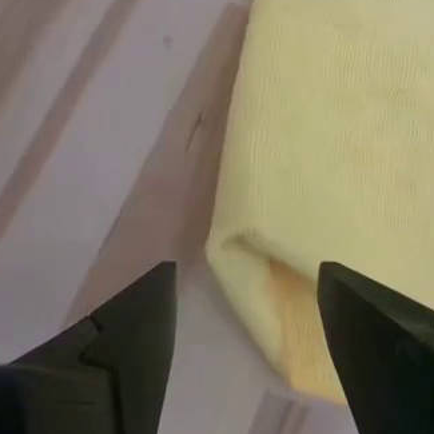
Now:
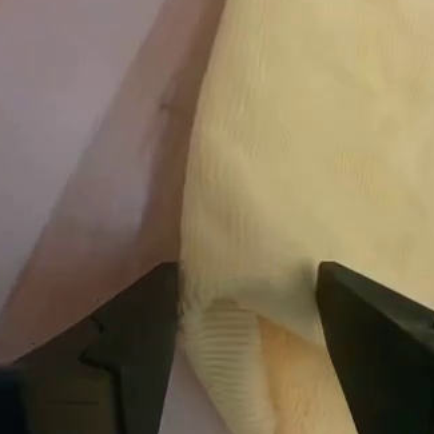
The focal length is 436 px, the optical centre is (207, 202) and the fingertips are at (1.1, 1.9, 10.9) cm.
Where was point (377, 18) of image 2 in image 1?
[359, 48]
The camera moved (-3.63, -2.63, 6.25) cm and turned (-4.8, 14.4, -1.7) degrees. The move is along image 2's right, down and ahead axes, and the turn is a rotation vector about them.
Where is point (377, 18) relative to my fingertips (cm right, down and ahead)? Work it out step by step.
Match in image 1: (359, 48)
Lens distortion: small
Corrected for the turn = (359, 48) rotated by (4.8, -14.4, 1.7) degrees = (251, 18)
Shift in x = 251 - 377 = -126 px
Pixels from centre = 251 - 207 = 44 px
Depth = (focal length * move right - pixels from centre * move ahead) / shift = (436 * (-3.63) - 44 * 6.25) / (-126) = (-1582.68 - 275) / (-126) = -1857.68 / (-126) = 14.7 cm
Right of the camera = (x - centre x) * depth / focal length = (377 - 207) * 14.7 / 436 = 5.7 cm
Down from the camera = (y - centre y) * depth / focal length = (18 - 202) * 14.7 / 436 = -6.2 cm
Offset = (right, down, depth) - fingertips = (5.7, -6.2, 14.7) - (1.1, 1.9, 10.9) = (4.6, -8.1, 3.8) cm
Between the fingers? no
